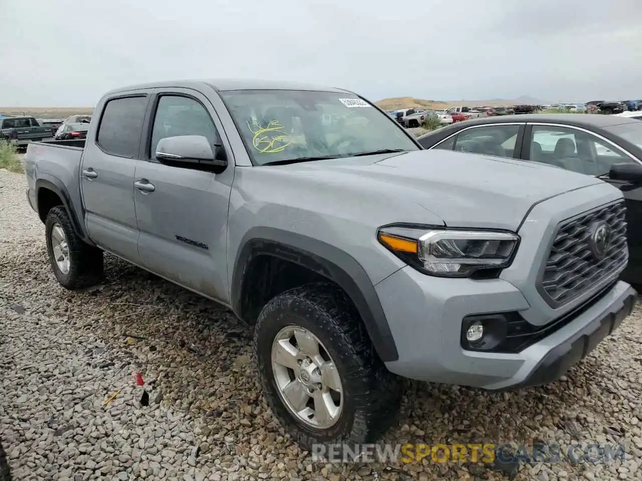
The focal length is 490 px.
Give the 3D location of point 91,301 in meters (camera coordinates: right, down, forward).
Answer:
(-2.13, 0.56, 4.56)

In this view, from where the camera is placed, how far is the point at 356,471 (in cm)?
240

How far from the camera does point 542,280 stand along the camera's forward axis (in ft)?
6.57

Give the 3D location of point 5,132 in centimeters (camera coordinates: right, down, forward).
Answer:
(-1525, -525, 2384)

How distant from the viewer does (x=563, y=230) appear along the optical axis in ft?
6.94

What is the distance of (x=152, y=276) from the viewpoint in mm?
5184

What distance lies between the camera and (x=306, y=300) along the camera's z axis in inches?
91.3

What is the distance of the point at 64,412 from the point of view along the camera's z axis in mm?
2918

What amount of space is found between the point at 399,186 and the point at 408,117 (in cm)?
3185

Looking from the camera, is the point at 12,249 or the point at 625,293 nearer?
the point at 625,293

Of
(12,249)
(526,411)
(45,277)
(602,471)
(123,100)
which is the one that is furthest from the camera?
(12,249)

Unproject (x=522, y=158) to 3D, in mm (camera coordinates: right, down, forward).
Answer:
(1931, -784, 4715)

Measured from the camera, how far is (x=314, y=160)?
291cm

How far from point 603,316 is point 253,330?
2408 mm

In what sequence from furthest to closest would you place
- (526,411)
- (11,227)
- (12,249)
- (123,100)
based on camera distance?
1. (11,227)
2. (12,249)
3. (123,100)
4. (526,411)

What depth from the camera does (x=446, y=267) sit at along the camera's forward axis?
77.1 inches

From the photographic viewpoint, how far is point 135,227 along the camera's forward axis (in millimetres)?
3592

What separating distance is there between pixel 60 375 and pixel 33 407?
0.36 m

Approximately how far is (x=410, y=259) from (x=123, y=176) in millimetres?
2535

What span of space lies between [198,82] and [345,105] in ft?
3.39

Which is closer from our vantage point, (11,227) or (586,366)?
(586,366)

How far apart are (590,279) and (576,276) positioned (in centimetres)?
18

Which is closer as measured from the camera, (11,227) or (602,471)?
(602,471)
